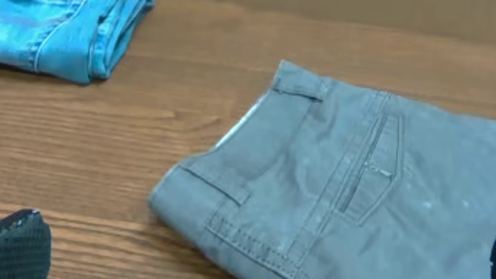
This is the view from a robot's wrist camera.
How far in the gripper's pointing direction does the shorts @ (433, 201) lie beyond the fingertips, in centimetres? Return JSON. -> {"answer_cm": 19.2}
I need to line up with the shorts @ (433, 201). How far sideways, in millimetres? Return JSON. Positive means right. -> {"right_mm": 114}
